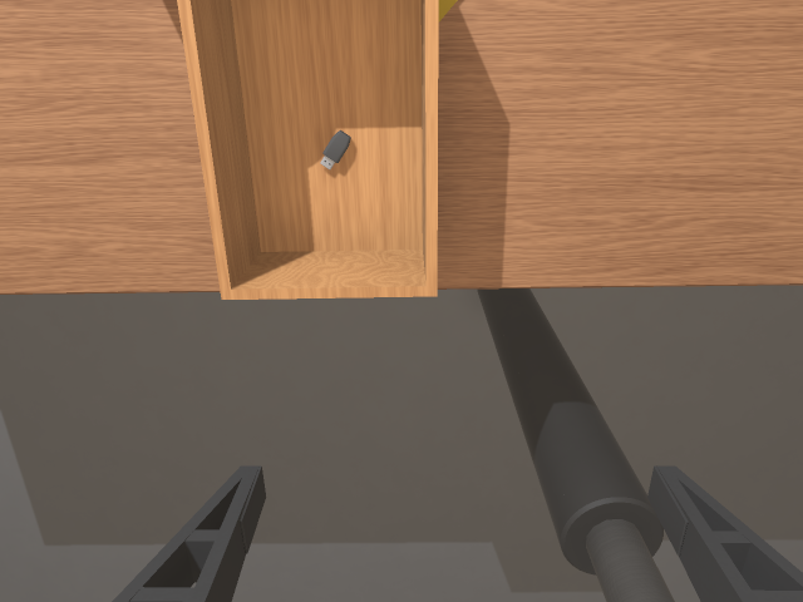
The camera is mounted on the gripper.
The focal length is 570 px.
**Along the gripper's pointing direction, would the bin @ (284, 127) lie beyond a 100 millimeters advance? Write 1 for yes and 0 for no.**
1

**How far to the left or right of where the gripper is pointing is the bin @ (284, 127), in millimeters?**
98 millimeters to the left

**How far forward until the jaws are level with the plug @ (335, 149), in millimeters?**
About 278 millimeters

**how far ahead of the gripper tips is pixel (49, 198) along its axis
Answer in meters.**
About 0.288 meters

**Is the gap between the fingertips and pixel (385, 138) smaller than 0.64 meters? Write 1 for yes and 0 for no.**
1

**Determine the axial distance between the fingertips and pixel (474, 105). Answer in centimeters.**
About 29.4 centimeters

